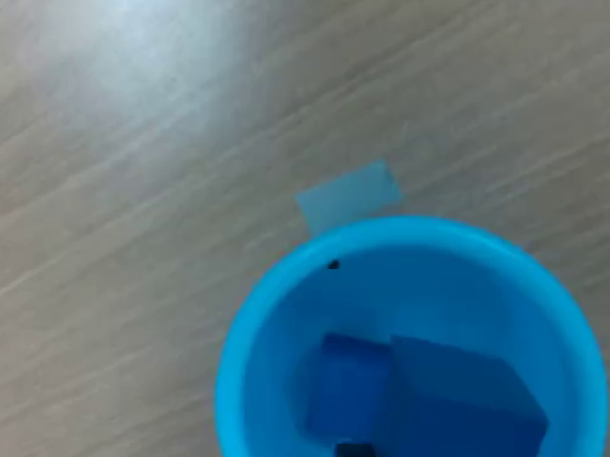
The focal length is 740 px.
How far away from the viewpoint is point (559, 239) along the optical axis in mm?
255

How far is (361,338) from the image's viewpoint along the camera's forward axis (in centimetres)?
25.9

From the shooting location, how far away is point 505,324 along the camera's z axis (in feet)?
0.78

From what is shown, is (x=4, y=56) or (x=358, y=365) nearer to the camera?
(x=358, y=365)

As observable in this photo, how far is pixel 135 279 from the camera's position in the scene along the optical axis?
0.27 m

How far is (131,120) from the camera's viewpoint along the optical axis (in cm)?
25.9

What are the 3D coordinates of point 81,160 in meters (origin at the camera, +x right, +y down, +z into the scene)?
(-0.080, -0.024, 0.263)

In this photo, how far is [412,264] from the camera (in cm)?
24.9

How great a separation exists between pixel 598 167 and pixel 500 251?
87mm

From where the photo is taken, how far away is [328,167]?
257 mm

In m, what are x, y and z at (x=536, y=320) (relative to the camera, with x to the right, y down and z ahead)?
(0.064, 0.026, 0.209)

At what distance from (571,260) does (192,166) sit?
0.441 ft

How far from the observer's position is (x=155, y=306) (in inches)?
10.59

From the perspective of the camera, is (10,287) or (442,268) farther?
(10,287)

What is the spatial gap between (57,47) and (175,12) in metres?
0.04

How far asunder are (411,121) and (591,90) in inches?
2.29

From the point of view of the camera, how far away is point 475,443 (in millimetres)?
140

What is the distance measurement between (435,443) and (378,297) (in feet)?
0.39

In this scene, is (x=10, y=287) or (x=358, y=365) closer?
(x=358, y=365)

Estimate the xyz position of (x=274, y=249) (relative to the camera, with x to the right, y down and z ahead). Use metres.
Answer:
(-0.011, 0.007, 0.263)

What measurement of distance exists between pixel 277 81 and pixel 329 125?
2.3 cm
